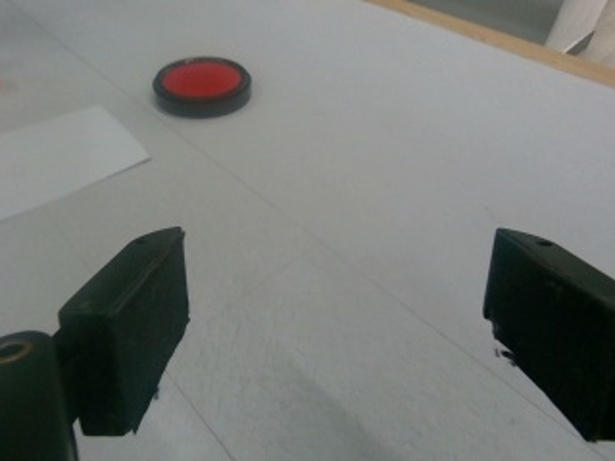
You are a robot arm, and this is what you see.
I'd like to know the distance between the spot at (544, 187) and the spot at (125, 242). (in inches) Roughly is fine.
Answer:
9
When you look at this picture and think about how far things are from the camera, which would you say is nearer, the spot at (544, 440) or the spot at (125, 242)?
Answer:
spot at (544, 440)
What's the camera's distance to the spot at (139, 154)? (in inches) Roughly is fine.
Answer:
10
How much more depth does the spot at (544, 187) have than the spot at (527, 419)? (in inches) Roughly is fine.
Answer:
4
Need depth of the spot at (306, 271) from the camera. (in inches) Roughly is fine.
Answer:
8
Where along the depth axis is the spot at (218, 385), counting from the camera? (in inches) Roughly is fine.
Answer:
6
